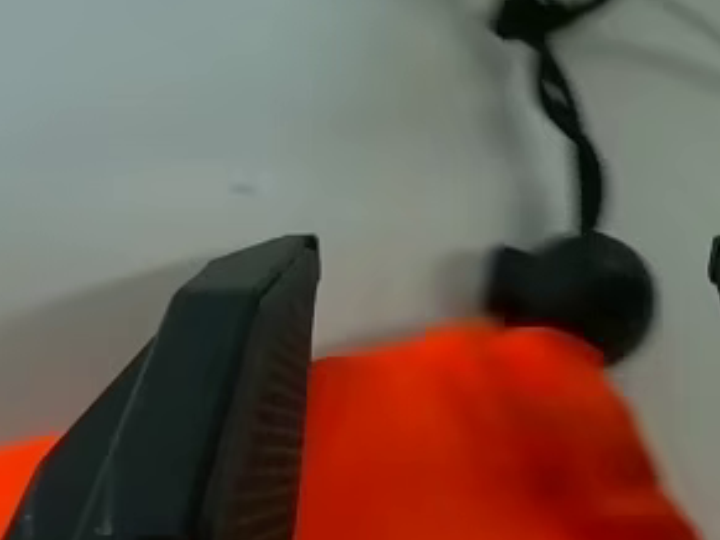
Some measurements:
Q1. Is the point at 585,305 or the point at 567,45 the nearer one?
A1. The point at 585,305, I think.

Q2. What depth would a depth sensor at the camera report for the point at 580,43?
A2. Depth: 13 centimetres.

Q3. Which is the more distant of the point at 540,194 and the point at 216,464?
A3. The point at 540,194 is further away.

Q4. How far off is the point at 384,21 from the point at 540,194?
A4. That's roughly 3 centimetres.

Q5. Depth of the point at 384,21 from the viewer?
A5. It's 13 centimetres away.

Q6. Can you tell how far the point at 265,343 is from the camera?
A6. About 8 centimetres from the camera.

